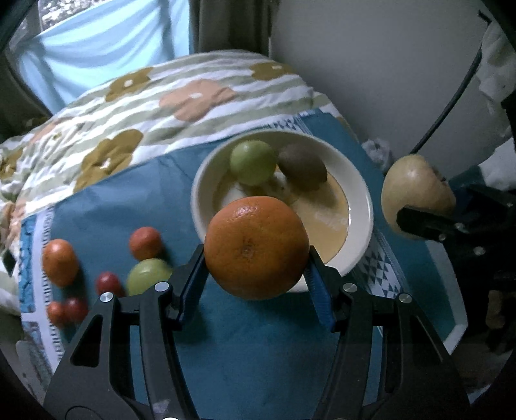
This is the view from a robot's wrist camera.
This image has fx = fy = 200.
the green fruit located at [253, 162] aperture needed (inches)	2
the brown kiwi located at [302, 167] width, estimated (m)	0.06
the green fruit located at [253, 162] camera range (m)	0.21
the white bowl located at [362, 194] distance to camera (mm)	214
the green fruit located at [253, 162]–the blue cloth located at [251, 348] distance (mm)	190
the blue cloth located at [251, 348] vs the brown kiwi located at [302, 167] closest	blue cloth
